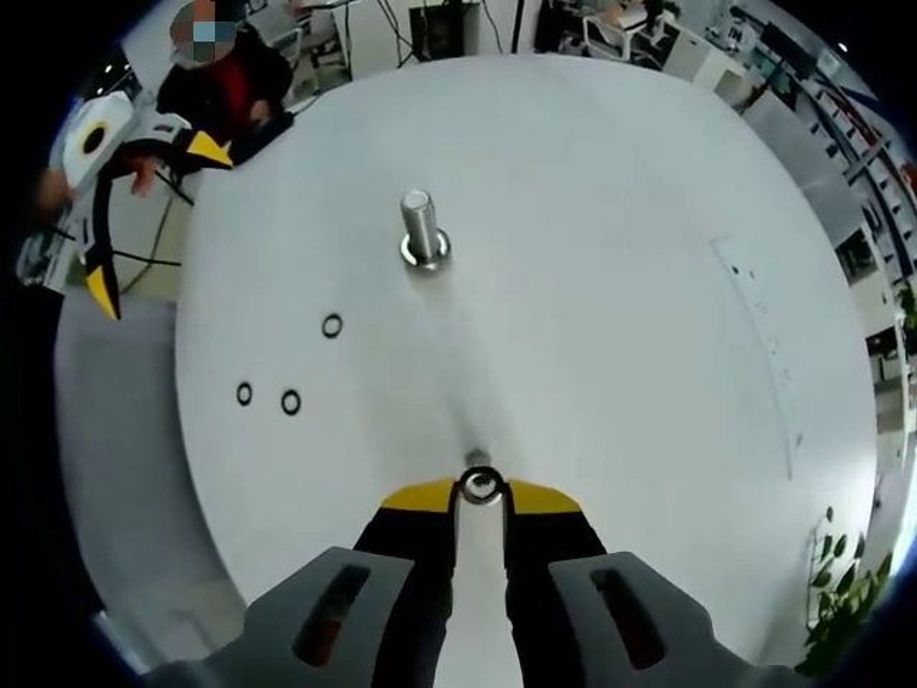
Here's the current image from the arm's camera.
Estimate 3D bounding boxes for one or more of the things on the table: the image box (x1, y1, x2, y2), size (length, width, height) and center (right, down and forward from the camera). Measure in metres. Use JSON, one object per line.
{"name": "silver metal bolt", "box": [401, 189, 451, 272], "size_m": [0.034, 0.027, 0.067], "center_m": [-0.023, -0.068, 0.190]}

